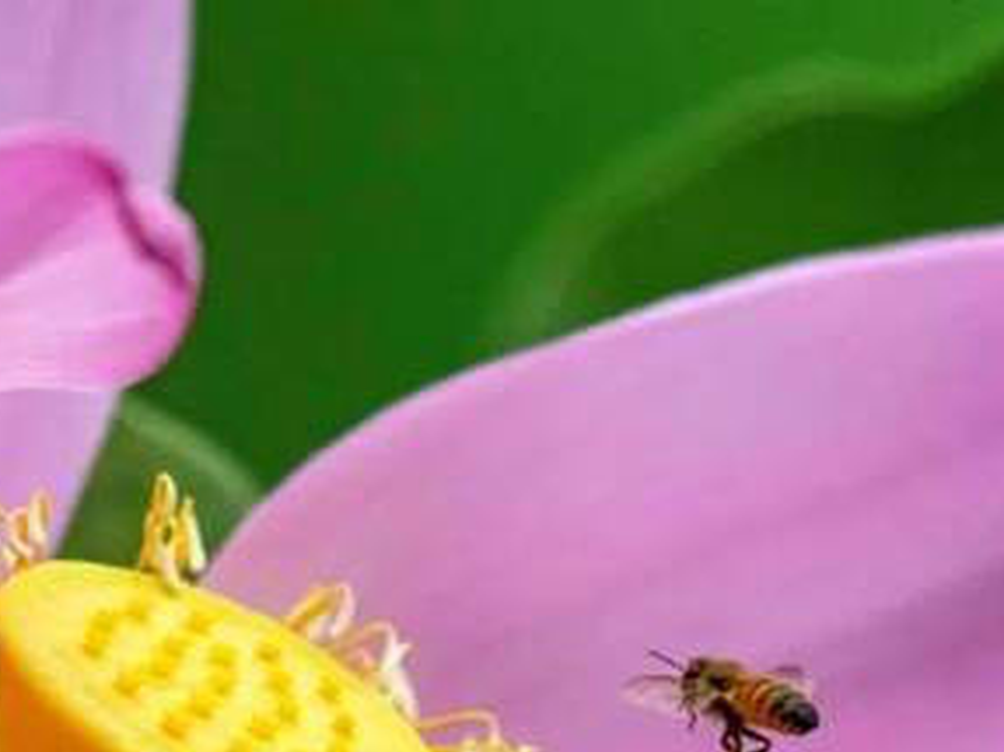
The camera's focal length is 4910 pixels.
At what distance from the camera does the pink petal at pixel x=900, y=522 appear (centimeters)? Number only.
35.8
